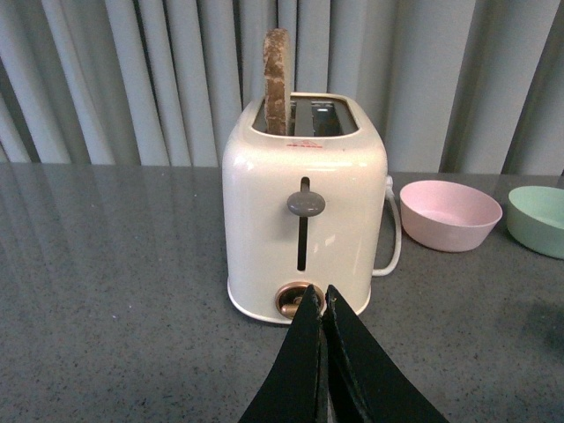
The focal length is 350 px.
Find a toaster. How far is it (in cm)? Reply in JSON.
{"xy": [304, 191], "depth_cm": 22.8}
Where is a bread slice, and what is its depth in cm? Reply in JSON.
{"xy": [277, 41], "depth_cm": 28.1}
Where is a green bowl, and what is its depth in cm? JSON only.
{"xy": [535, 207], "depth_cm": 47.6}
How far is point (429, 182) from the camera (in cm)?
47.7
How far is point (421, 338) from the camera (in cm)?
30.2
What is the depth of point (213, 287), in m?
0.355
